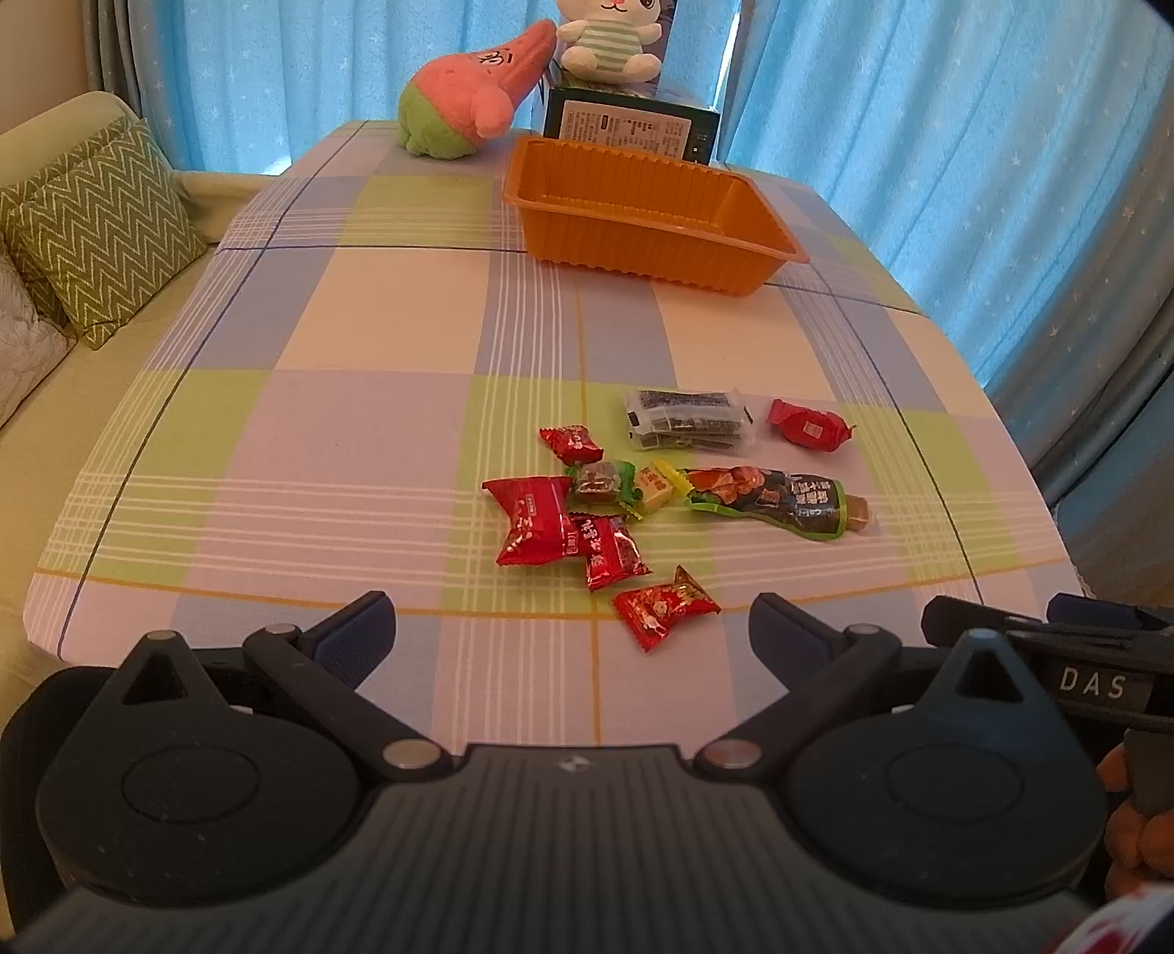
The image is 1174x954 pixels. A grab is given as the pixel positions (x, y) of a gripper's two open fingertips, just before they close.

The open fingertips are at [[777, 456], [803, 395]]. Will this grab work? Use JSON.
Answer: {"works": true}

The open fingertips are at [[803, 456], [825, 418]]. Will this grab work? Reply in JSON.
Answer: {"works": true}

